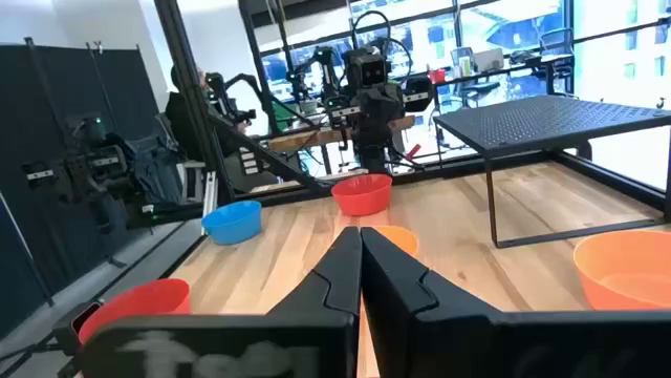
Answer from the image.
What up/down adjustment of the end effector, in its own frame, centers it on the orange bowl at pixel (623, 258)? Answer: 13.1 cm down
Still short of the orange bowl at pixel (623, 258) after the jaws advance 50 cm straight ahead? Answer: no
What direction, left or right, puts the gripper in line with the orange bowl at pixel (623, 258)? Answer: right
